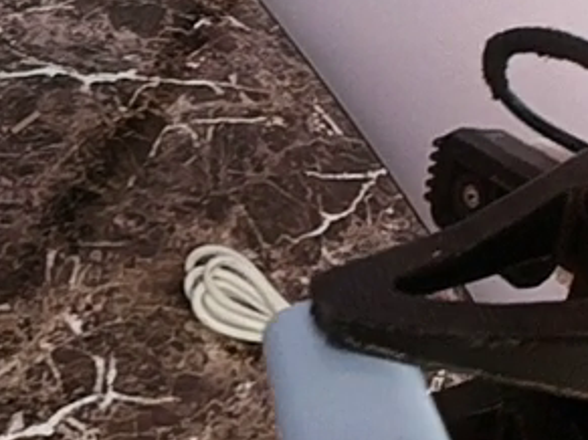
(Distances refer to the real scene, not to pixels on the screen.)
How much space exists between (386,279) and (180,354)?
32.2cm

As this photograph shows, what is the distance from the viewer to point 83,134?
1.570ft

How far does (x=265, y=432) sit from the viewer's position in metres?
0.435

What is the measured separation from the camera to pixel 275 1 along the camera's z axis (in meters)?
0.829

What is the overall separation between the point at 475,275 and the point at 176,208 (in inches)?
14.87

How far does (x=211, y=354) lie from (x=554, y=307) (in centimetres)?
35.3

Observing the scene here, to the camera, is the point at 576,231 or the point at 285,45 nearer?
the point at 576,231

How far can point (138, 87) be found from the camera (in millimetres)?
542

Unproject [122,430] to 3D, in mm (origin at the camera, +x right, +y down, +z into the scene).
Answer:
(-95, 121, 374)

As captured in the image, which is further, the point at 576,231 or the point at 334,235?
the point at 334,235

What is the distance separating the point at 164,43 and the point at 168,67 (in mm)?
32

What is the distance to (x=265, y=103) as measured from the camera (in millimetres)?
636

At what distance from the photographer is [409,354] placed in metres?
0.117

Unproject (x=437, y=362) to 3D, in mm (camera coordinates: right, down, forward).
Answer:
(25, 24, 116)

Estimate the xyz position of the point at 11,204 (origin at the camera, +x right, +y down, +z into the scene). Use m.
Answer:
(-0.176, -0.010, 0.409)

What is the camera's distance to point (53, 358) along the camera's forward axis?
0.373 metres

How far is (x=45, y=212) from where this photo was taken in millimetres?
422

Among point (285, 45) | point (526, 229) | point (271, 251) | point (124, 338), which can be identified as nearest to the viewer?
point (526, 229)

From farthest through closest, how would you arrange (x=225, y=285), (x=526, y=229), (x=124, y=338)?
(x=225, y=285) → (x=124, y=338) → (x=526, y=229)

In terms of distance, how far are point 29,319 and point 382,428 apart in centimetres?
31.8

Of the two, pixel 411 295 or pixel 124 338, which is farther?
pixel 124 338

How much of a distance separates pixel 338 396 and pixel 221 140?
1.544 ft

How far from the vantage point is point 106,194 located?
0.461m
